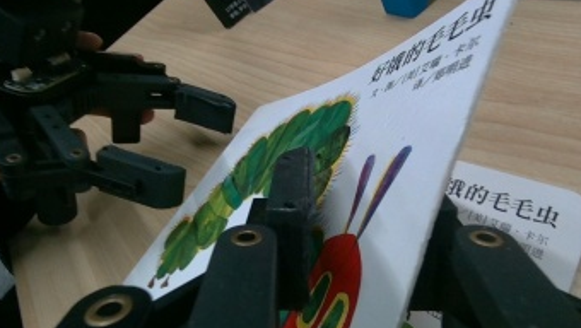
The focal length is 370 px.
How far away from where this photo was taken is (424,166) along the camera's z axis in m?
0.073

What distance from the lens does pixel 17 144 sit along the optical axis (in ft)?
0.556

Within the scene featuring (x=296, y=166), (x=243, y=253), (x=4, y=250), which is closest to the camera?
(x=243, y=253)

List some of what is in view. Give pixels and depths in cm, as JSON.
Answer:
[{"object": "pages", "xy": [525, 216], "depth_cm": 13.8}]

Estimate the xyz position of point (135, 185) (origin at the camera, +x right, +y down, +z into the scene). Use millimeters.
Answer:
(-69, 9, 172)

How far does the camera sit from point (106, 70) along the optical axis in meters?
0.246

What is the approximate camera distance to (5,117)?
17.9 cm

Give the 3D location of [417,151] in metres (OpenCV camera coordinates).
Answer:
(0.027, -0.003, 0.077)

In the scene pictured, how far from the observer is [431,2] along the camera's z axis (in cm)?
24.5

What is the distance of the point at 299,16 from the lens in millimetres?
320

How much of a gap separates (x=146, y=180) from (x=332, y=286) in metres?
0.117

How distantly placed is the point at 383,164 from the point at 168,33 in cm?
42.6

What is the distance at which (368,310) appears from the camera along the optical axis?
69 mm

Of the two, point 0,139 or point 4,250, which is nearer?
point 0,139

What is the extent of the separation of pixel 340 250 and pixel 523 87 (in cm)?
14.7

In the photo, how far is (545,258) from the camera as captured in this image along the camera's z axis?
12.6cm

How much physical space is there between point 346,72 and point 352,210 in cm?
17.5

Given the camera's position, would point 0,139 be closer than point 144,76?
Yes
